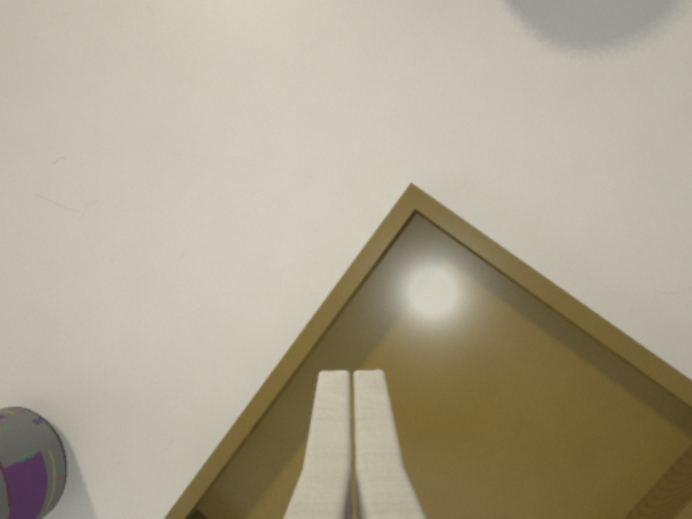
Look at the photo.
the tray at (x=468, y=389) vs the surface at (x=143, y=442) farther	the surface at (x=143, y=442)
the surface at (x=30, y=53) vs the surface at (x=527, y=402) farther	the surface at (x=30, y=53)
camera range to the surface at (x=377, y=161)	16.9 cm
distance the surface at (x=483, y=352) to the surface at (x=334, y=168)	9.0 cm
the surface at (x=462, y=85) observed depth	16.3 cm
